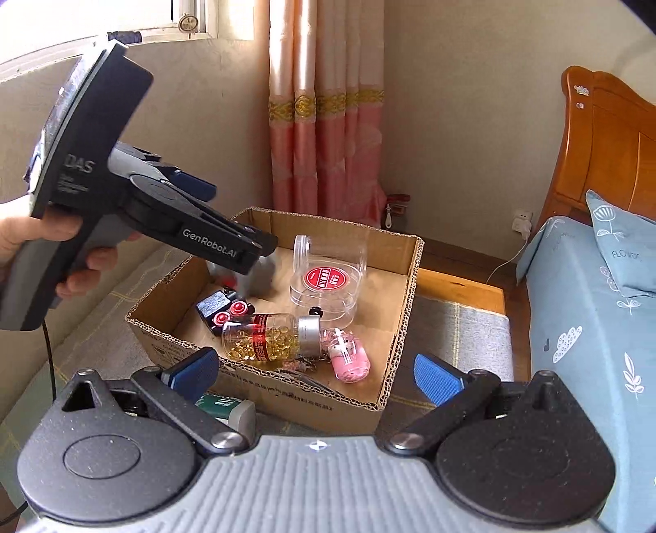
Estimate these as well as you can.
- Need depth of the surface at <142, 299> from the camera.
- 10.8 in
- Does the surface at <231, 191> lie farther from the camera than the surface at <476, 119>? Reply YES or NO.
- NO
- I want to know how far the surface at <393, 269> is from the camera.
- 16.2 in
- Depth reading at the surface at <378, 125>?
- 36.5 in
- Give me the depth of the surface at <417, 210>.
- 52.2 in
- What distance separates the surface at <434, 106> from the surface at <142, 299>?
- 47.8 in
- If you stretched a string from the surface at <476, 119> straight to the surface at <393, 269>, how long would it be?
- 39.0 in
